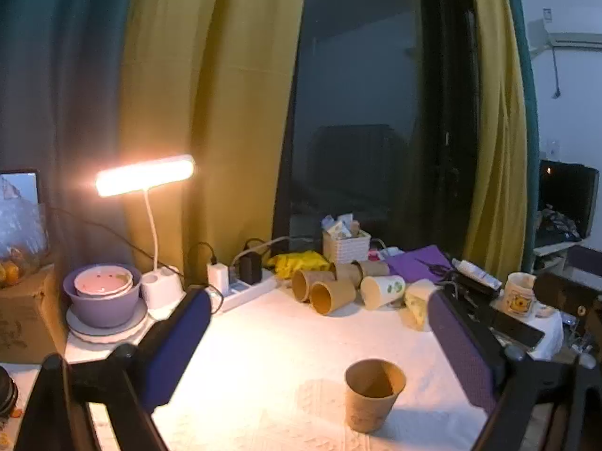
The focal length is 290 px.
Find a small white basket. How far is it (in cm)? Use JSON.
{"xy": [339, 250], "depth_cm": 69.3}
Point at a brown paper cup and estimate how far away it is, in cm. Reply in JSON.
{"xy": [375, 382], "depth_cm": 32.2}
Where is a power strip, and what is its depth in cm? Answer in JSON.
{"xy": [242, 292], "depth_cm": 58.8}
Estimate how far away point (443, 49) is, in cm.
105.9
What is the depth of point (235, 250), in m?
0.641
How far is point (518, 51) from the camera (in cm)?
97.8
